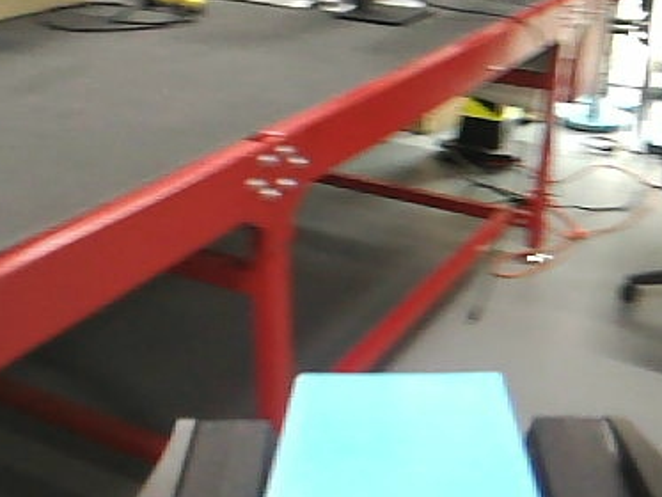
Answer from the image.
**Question:** 0.042 m — is the light blue block at column 401, row 460 closer than that to the camera? True or false?
**Answer:** False

**Question:** What is the distance between the camera and point column 488, row 233 (metres)? Digits only.
**Answer:** 2.5

**Question:** Point column 38, row 418 — depth (metres)? Digits only.
**Answer:** 2.0

**Question:** Tell me whether point column 600, row 233 is closer to the camera than point column 552, row 325. True or false?
**Answer:** False

